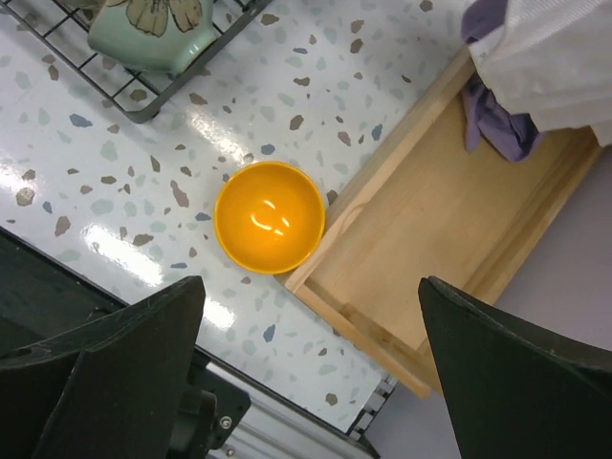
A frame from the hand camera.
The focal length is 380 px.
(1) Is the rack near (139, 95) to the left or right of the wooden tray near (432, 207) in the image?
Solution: left
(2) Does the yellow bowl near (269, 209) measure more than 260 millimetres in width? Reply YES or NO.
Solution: NO
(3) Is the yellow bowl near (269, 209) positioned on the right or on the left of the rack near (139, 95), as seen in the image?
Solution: right
